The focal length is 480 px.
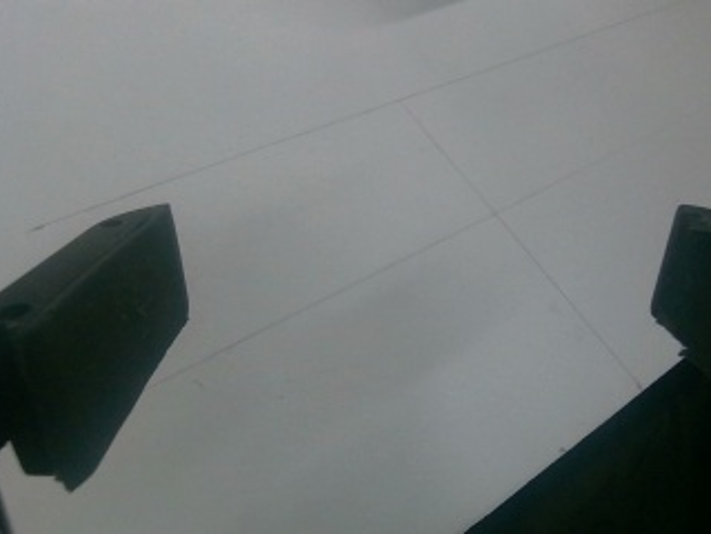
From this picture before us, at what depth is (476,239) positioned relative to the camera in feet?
0.784

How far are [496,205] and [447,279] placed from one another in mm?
55

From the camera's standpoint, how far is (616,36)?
336mm

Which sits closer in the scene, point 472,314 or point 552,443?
point 552,443

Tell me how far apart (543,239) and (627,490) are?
4.70 inches

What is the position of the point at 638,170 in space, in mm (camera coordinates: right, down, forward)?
(167, -57, 272)

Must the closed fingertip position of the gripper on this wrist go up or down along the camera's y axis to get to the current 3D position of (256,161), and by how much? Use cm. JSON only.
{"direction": "up", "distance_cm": 5.0}

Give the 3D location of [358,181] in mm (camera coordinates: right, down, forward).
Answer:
(2, -44, 251)

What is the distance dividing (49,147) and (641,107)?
34.2cm

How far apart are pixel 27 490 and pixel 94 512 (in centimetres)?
2.4

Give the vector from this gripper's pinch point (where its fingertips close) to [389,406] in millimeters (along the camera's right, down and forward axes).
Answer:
(2, 61, 88)

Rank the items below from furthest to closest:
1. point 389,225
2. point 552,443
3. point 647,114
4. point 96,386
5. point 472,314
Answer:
point 647,114 → point 389,225 → point 472,314 → point 552,443 → point 96,386

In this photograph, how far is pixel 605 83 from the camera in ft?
1.013

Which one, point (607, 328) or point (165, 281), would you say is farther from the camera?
point (607, 328)

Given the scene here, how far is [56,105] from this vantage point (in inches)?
10.25

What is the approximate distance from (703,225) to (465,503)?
143 millimetres

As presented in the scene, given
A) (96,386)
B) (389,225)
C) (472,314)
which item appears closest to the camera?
(96,386)

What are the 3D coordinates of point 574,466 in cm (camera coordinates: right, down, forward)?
(8.8, 8.0, 18.7)

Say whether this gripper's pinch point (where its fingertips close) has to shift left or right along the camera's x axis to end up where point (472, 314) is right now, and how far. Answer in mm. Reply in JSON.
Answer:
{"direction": "right", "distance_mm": 41}

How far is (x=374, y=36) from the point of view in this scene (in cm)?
31.2

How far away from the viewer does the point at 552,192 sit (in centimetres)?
25.8

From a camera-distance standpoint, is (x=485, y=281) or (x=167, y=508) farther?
(x=485, y=281)

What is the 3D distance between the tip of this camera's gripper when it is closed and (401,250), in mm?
126

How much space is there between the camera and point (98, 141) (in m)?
0.251

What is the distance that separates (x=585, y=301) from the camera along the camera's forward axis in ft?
0.742

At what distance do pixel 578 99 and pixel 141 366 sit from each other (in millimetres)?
309

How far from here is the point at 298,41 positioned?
11.96 inches
